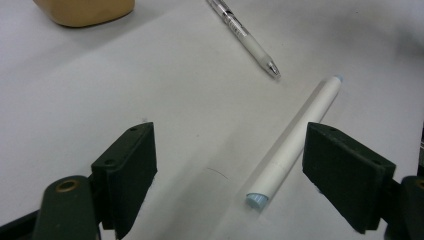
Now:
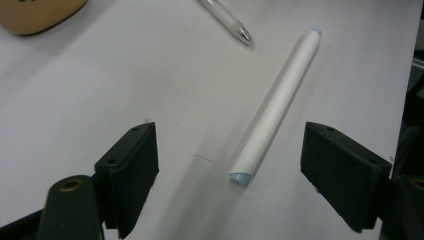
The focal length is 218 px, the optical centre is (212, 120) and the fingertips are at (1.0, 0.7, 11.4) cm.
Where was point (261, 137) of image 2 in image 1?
[282, 162]
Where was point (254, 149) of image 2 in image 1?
[275, 172]
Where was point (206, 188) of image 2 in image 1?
[219, 205]
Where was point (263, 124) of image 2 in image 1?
[284, 150]
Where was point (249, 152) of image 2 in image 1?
[269, 175]
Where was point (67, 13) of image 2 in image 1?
[112, 17]
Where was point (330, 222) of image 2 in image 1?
out of view
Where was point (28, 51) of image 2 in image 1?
[66, 41]
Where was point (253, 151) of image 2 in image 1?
[274, 174]
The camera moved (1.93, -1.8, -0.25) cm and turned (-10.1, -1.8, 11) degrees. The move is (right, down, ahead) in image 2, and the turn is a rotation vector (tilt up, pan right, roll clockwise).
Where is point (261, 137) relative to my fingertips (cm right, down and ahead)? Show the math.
Same point in image 1: (282, 162)
Lens distortion: small
With the camera's turn undone = (282, 162) rotated by (10.1, 1.8, -11) degrees = (292, 109)
Disparity in x = 292 - 261 = 31 px
Pixels from centre = 292 - 212 = 80 px
Depth = (focal length · move right - pixels from centre · move ahead) / disparity = (218 · 1.93 - 80 · (-0.25)) / 31 = (420.74 - (-20)) / 31 = 440.74 / 31 = 14.2 cm
Right of the camera = (x - centre x) · depth / focal length = (261 - 212) · 14.2 / 218 = 3.2 cm
Down from the camera = (y - centre y) · depth / focal length = (137 - 120) · 14.2 / 218 = 1.1 cm
From the fingertips = (right, down, depth) - fingertips = (3.2, 1.1, 14.2) - (1.0, 0.7, 11.4) = (2.2, 0.4, 2.8) cm
Between the fingers? no
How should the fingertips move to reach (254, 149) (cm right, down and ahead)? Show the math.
Same point in image 1: (275, 172)
Lens distortion: small
With the camera's turn undone = (275, 172) rotated by (10.1, 1.8, -11) degrees = (286, 120)
Disparity in x = 286 - 254 = 32 px
Pixels from centre = 286 - 212 = 74 px
Depth = (focal length · move right - pixels from centre · move ahead) / disparity = (218 · 1.93 - 74 · (-0.25)) / 32 = (420.74 - (-18.5)) / 32 = 439.24 / 32 = 13.7 cm
Right of the camera = (x - centre x) · depth / focal length = (254 - 212) · 13.7 / 218 = 2.6 cm
Down from the camera = (y - centre y) · depth / focal length = (149 - 120) · 13.7 / 218 = 1.8 cm
From the fingertips = (right, down, depth) - fingertips = (2.6, 1.8, 13.7) - (1.0, 0.7, 11.4) = (1.6, 1.1, 2.3) cm
Between the fingers? no
